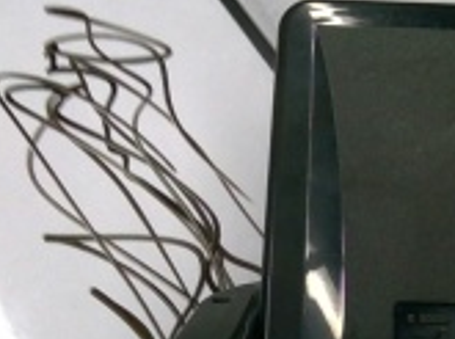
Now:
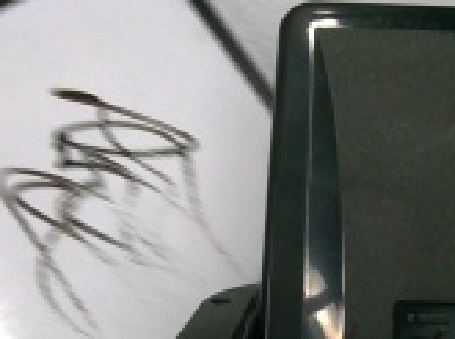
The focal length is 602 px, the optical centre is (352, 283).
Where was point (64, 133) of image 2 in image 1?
[55, 43]
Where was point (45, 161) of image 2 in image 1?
[37, 67]
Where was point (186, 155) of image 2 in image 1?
[164, 63]
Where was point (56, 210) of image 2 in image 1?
[46, 108]
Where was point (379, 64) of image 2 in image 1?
moved
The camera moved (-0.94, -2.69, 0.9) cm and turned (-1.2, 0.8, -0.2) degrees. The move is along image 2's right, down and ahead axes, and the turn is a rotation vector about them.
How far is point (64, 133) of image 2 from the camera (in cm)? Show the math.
Same point in image 1: (55, 43)
Lens distortion: small
Without the rotation = (55, 43) rotated by (1.2, -0.8, 0.2) degrees = (43, 25)
Shift in y = 25 - 133 = -108 px
Pixels from centre = 25 - 283 = -258 px
Depth = (focal length × move down - pixels from centre × move ahead) / shift = (602 × (-2.69) - (-258) × 0.9) / (-108) = (-1619.38 - (-232.2)) / (-108) = -1387.18 / (-108) = 12.8 cm
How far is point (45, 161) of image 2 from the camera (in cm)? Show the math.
Same point in image 1: (37, 67)
Lens distortion: small
Without the rotation = (37, 67) rotated by (1.2, -0.8, 0.2) degrees = (24, 50)
Shift in y = 50 - 161 = -111 px
Pixels from centre = 50 - 283 = -233 px
Depth = (focal length × move down - pixels from centre × move ahead) / shift = (602 × (-2.69) - (-233) × 0.9) / (-111) = (-1619.38 - (-209.7)) / (-111) = -1409.68 / (-111) = 12.7 cm
